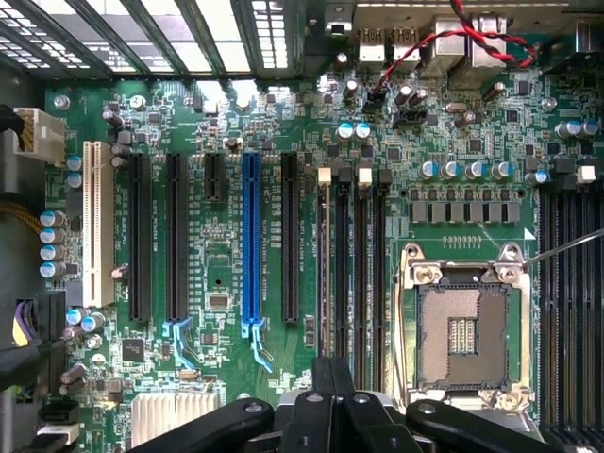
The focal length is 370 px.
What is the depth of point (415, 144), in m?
0.206
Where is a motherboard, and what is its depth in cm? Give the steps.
Pixel: (226, 283)
Opposite edges: (42, 267), (539, 248)
Apparent size = √((539 − 42)² + (267 − 248)²) = 497 px
Physical size ≈ 27.0 cm
Depth = focal length × physical size / apparent size = 370 × 27.0 / 497 = 20.1 cm
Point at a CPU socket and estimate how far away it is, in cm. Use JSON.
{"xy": [463, 326], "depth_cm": 20.5}
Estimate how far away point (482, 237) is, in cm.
20.6
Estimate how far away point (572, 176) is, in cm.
18.6
